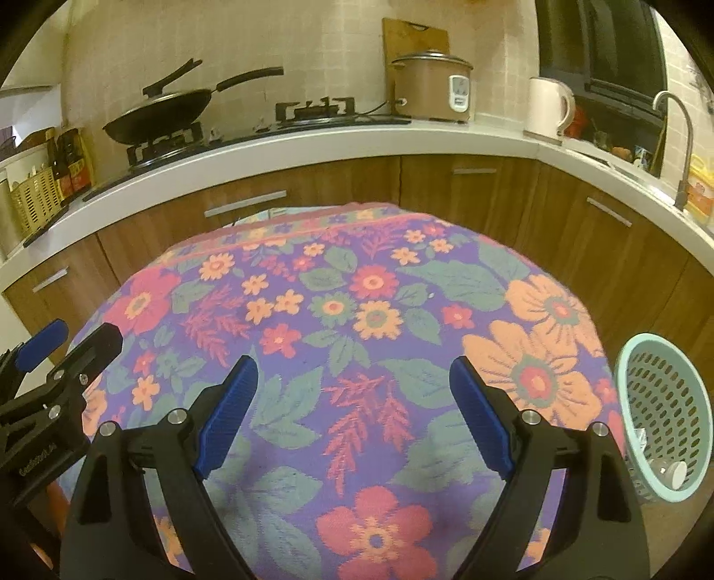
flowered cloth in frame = YES
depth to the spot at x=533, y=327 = 20 cm
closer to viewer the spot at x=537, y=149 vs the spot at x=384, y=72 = the spot at x=537, y=149
